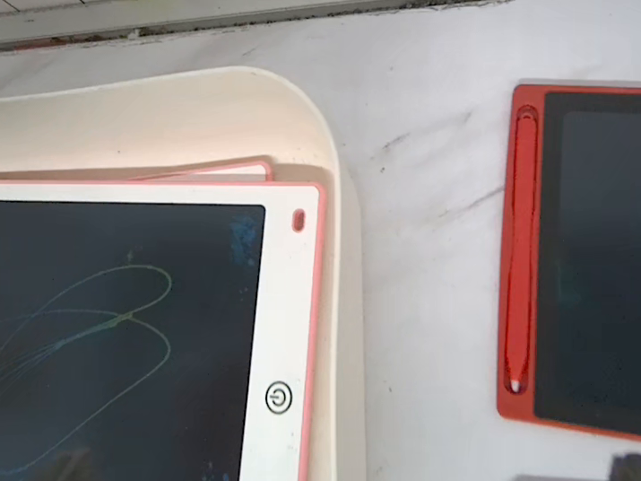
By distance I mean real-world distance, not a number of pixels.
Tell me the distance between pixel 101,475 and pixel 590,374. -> 8.7 inches.
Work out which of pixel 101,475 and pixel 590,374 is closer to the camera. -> Pixel 590,374.
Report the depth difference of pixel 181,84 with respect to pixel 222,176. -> -2.2 inches.
